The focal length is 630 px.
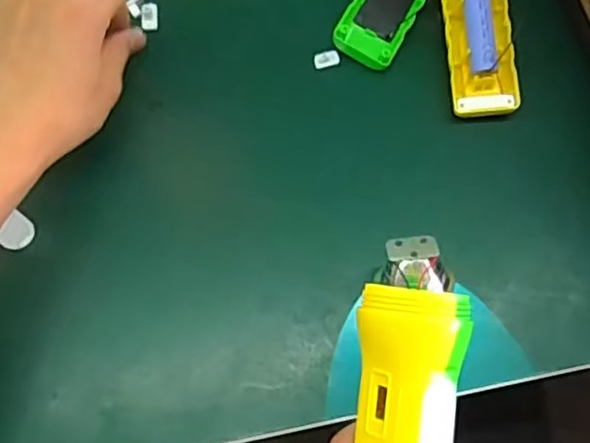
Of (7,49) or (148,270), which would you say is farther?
(148,270)

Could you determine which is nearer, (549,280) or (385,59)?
(549,280)

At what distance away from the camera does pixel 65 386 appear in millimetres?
370

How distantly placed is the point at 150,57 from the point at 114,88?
63mm

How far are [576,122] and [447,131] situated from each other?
8.4cm

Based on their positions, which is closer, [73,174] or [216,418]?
[216,418]

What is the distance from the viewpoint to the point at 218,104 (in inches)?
16.74

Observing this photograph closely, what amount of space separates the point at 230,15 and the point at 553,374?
0.319m

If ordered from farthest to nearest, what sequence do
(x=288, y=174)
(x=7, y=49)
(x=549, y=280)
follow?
(x=288, y=174) > (x=549, y=280) > (x=7, y=49)

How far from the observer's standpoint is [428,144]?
16.05 inches

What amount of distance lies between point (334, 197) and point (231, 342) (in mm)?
111

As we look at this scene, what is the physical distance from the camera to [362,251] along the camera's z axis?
0.397 m

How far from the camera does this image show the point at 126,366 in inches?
14.63

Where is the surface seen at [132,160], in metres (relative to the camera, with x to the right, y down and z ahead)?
(-0.103, -0.039, 0.412)

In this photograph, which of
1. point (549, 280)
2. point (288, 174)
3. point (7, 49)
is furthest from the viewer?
point (288, 174)

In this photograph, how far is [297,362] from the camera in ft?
1.197

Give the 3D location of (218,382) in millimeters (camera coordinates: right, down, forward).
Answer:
(-42, 90, 362)

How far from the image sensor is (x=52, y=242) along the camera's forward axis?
396 millimetres

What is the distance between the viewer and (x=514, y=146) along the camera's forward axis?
1.312ft

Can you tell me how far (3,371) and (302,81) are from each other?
0.251 meters

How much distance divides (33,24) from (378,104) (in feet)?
0.679

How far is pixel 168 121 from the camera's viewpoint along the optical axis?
0.420 metres

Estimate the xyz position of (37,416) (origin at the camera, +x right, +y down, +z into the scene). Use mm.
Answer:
(-141, 107, 366)
